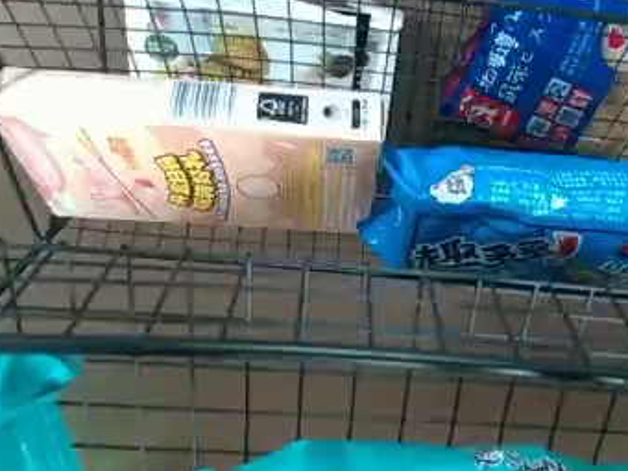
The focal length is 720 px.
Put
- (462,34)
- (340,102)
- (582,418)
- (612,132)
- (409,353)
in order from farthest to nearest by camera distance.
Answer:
(582,418)
(462,34)
(612,132)
(340,102)
(409,353)

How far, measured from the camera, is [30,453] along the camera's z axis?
16.2 centimetres

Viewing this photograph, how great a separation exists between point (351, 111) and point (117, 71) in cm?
24.3

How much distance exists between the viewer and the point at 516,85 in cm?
42.6

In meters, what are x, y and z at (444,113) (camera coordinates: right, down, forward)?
(0.085, -0.078, 0.463)

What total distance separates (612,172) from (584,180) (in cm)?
1.4

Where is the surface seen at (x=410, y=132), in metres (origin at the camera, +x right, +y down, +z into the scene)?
(0.065, -0.069, 0.480)

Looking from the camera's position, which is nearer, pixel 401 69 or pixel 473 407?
pixel 401 69

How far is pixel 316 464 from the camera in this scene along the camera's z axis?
0.496 feet

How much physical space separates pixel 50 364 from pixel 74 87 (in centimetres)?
17.3

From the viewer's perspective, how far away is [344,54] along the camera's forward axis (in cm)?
42.0

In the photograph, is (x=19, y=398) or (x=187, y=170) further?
(x=187, y=170)

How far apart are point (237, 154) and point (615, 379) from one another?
0.206 metres

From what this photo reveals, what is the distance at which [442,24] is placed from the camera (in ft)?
1.517

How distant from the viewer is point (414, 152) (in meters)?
0.310

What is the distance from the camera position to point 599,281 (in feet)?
1.060

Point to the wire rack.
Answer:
(364,340)

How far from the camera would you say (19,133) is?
1.003ft
